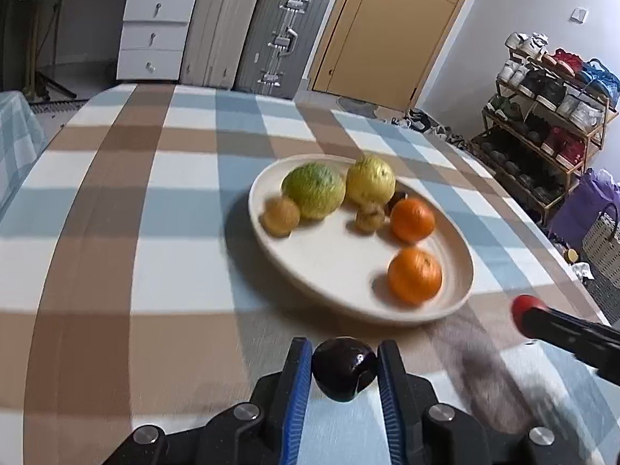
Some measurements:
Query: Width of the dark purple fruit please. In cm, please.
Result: 2.5 centimetres.
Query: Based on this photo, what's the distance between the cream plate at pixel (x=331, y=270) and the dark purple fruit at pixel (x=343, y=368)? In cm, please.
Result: 13.8 centimetres.
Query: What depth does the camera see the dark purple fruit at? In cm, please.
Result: 11.6 centimetres.
